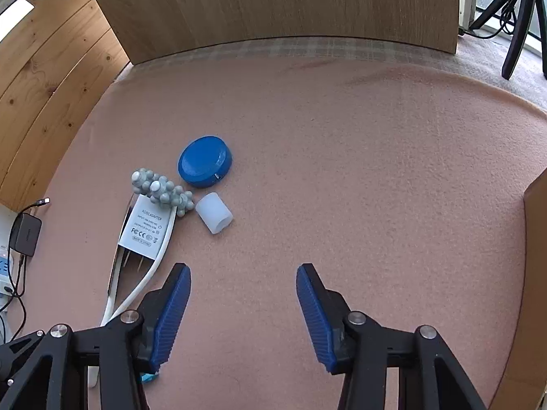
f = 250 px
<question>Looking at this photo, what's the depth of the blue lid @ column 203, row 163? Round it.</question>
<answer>0.22 m</answer>
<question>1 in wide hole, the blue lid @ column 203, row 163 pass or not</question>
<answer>No</answer>
